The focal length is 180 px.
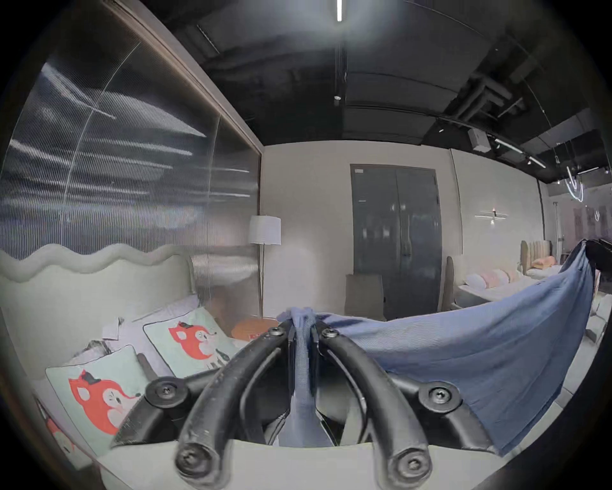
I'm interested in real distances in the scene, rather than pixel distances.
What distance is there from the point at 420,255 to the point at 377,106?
215.2 cm

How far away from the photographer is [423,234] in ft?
7.81

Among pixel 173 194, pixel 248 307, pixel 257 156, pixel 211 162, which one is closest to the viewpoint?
pixel 173 194

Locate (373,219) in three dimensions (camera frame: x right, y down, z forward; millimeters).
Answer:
(963, -361, 2471)

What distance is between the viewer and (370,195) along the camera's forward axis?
8.111 feet

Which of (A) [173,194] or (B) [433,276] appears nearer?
(A) [173,194]

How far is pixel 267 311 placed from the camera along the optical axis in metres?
2.57

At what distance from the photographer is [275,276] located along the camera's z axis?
2573mm

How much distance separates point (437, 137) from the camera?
7.517 feet

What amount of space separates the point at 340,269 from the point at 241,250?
1.36 metres

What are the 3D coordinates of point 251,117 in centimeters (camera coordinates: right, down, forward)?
(-99.7, -232.9, 268.8)

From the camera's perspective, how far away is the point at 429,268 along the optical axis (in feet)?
7.78

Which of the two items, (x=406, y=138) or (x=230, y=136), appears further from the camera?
(x=406, y=138)

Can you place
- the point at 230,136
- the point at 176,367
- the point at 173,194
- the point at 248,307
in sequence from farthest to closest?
the point at 248,307
the point at 230,136
the point at 173,194
the point at 176,367

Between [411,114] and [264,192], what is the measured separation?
2.38m

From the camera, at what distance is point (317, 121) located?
2.53 metres

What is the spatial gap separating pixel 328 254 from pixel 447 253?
6.401 ft

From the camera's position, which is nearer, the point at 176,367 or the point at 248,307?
the point at 176,367

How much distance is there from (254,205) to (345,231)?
4.413ft

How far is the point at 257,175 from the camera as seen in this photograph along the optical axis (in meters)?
2.58

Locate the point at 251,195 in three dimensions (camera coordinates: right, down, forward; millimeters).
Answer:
(-763, -693, 2394)

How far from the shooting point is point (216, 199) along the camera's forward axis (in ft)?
5.26

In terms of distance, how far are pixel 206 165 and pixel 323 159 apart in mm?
1734
